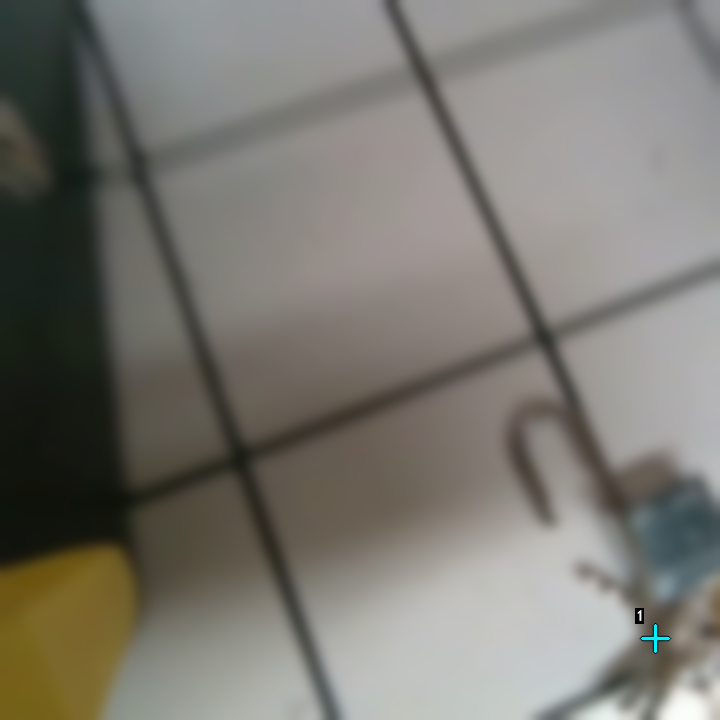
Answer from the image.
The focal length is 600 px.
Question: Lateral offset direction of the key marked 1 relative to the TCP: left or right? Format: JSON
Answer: {"estimate": "right"}

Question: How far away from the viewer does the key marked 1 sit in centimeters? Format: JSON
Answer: {"estimate_cm": 17.1}

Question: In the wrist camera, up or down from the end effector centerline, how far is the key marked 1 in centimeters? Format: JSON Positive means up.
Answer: {"up_cm": -7.5}

